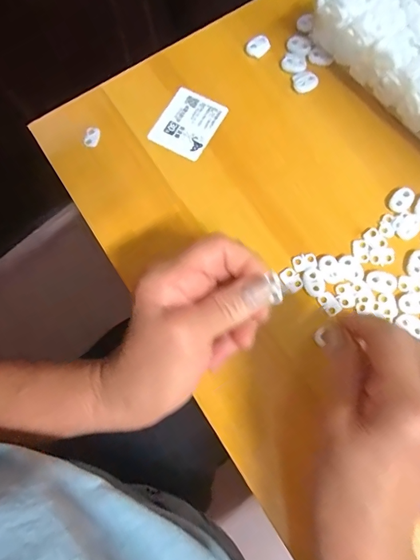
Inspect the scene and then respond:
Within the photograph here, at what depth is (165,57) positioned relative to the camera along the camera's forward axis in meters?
0.382

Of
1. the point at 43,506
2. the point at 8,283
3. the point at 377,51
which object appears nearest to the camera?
the point at 43,506

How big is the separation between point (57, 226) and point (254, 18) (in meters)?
0.613

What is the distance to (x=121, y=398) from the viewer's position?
23.6 centimetres

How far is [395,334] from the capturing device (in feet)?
0.740

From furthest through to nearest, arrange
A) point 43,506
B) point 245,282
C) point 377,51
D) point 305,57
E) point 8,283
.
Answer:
point 8,283
point 305,57
point 377,51
point 245,282
point 43,506

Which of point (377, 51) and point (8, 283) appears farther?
point (8, 283)

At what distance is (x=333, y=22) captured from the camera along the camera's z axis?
0.330 metres

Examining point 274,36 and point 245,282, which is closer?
point 245,282

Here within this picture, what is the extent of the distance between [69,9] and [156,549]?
724 mm

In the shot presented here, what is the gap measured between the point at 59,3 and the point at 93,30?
0.291ft

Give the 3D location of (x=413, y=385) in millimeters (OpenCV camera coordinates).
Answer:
(98, 51, 201)

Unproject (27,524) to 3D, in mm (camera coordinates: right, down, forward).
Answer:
(-87, 116, 199)

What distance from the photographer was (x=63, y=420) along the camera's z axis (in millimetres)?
258

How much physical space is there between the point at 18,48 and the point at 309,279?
602 millimetres

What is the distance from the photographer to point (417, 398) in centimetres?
19.7

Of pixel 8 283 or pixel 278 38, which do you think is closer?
pixel 278 38

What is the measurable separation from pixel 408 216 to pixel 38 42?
622mm

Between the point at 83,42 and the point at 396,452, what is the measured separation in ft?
2.531

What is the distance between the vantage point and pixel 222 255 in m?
0.252

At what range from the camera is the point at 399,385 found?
8.01 inches

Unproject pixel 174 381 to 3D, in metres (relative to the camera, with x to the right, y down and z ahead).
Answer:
(-0.019, 0.056, 0.231)

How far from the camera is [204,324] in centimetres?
23.6
